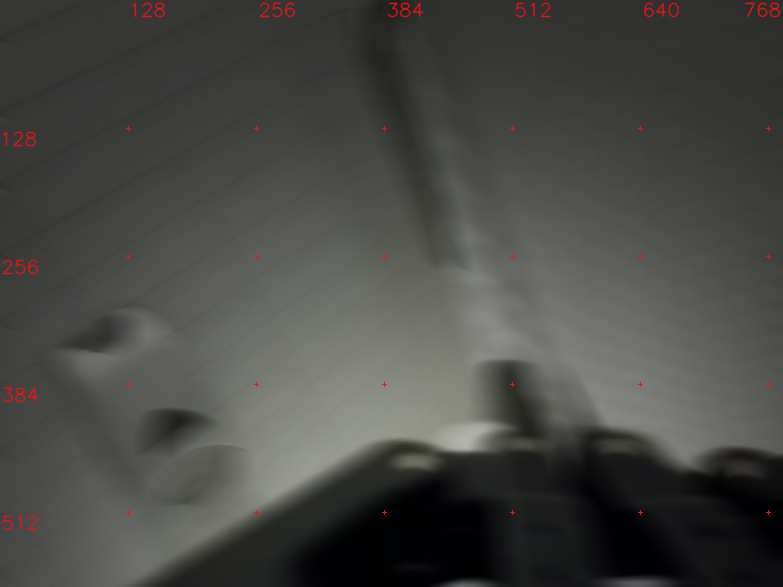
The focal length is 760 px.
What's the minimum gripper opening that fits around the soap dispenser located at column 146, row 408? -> ~16.1 centimeters
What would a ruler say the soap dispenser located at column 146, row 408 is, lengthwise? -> ~30.9 centimeters
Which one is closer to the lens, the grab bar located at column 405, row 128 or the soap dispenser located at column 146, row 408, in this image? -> The soap dispenser
